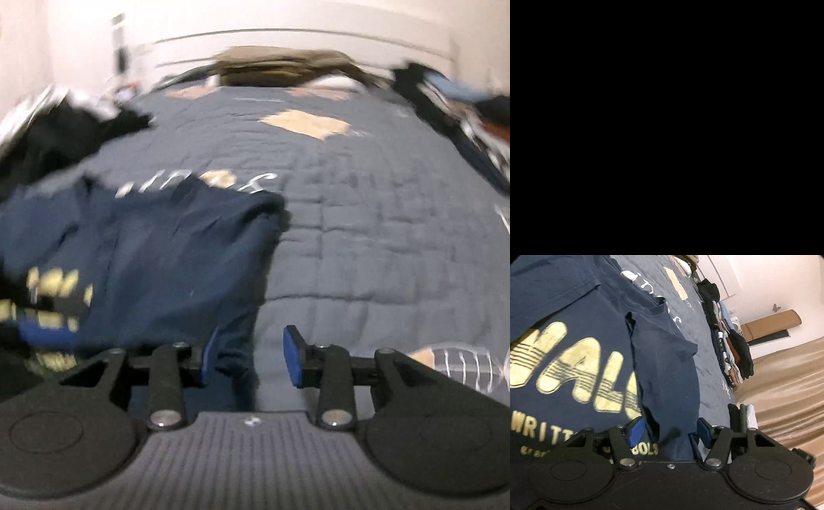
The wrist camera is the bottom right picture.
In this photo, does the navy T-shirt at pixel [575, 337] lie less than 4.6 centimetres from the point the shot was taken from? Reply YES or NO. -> NO.
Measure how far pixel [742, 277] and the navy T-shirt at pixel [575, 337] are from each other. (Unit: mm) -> Around 1863 millimetres.
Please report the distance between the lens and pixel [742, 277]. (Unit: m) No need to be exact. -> Around 1.21 metres.
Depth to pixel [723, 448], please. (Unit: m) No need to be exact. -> Around 0.07 metres.
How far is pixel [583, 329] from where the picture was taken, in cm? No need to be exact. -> Around 12 centimetres.
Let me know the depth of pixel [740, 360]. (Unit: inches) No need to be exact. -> Around 30 inches.
